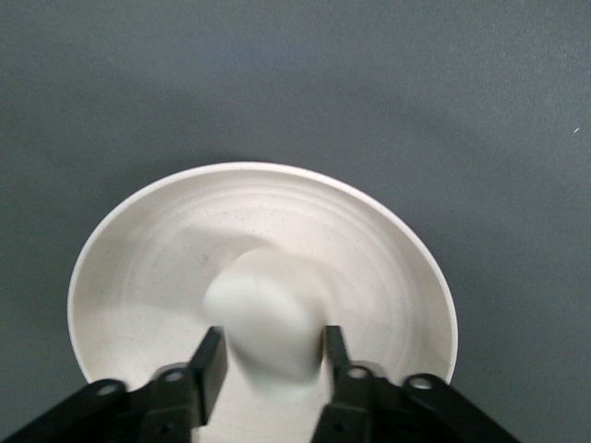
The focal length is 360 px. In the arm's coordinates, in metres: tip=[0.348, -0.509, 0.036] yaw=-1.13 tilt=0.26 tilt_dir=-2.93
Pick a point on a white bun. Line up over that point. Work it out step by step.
White bun: pixel (264, 309)
Spot straight below the gripper: (276, 358)
Gap right in the picture ≈ -0.005 m
Gap up in the picture ≈ 0.021 m
Picture right, in the arm's axes = (cos(yaw), sin(yaw)) = (cos(-1.13), sin(-1.13)) = (0.427, -0.904)
Picture up, in the arm's axes = (-sin(yaw), cos(yaw)) = (0.904, 0.427)
Move = gap right × picture right + gap up × picture up = -0.005 × (0.427, -0.904) + 0.021 × (0.904, 0.427) = (0.017, 0.013) m
Target = tip + move = (0.348, -0.509) + (0.017, 0.013) = (0.365, -0.496) m
Distance to move = √(0.017² + 0.013²) = 0.021 m
Already lined up (within 0.02 m)? 0.021 ≥ 0.02, so no
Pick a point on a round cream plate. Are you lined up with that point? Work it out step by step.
Round cream plate: pixel (147, 248)
Spot straight below the gripper: (276, 358)
Gap right in the picture ≈ -0.068 m
Gap up in the picture ≈ 0.043 m
Picture right, in the arm's axes = (cos(yaw), sin(yaw)) = (cos(-1.13), sin(-1.13)) = (0.427, -0.904)
Picture up, in the arm's axes = (-sin(yaw), cos(yaw)) = (0.904, 0.427)
Move = gap right × picture right + gap up × picture up = -0.068 × (0.427, -0.904) + 0.043 × (0.904, 0.427) = (0.010, 0.080) m
Target = tip + move = (0.348, -0.509) + (0.010, 0.080) = (0.358, -0.429) m
Distance to move = √(0.010² + 0.080²) = 0.081 m
Lined up (within 0.02 m)? 0.081 ≥ 0.02, so no
